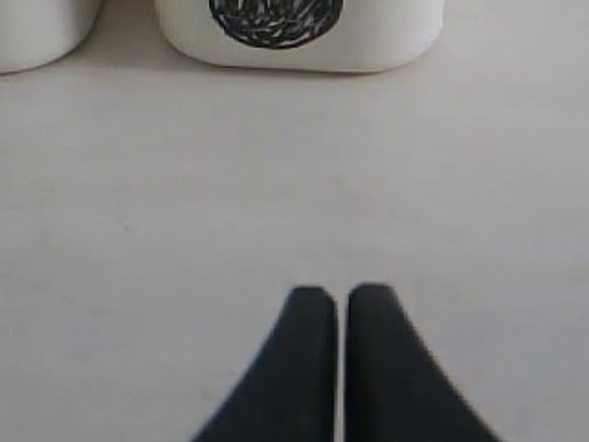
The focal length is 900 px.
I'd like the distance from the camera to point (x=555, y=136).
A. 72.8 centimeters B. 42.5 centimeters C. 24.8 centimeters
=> B.
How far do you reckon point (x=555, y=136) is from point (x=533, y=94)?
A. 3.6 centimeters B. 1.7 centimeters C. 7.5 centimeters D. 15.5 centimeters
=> A.
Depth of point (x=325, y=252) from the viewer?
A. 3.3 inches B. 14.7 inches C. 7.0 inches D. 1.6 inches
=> B.
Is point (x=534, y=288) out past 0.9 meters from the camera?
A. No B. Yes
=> A.
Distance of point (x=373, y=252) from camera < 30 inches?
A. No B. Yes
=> B.
